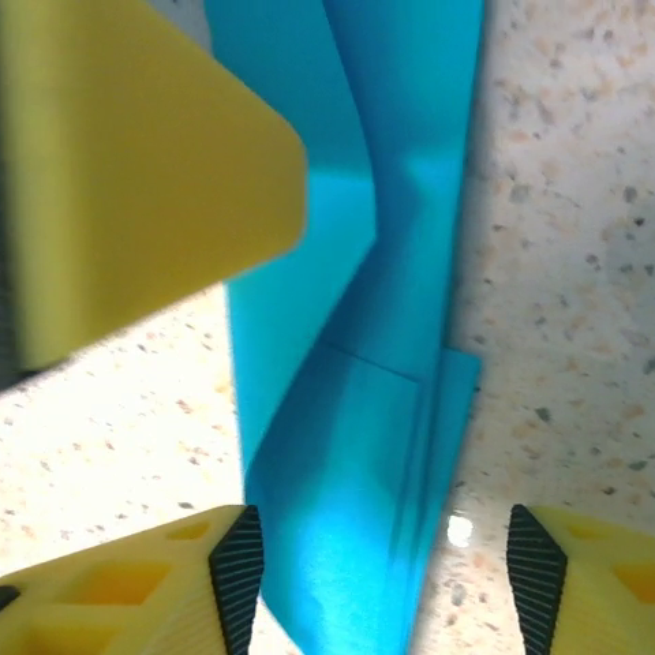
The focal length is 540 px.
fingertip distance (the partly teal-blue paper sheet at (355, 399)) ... 3 cm
